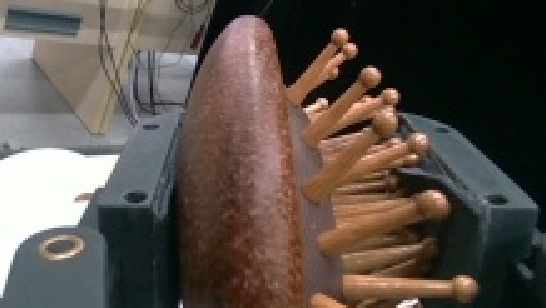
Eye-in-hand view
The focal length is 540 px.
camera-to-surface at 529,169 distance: 1.22 m
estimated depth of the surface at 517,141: 1.24 m
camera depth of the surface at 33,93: 1.82 m
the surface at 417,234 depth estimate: 0.09 m
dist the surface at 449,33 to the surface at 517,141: 0.30 m
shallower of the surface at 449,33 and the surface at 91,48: the surface at 449,33
